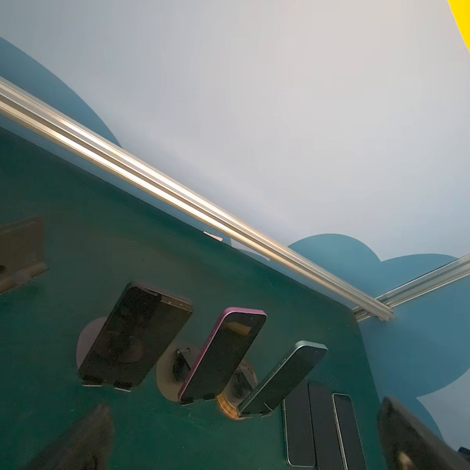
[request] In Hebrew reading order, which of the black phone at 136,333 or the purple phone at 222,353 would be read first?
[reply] The purple phone
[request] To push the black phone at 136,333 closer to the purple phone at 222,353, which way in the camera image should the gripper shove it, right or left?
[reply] Right
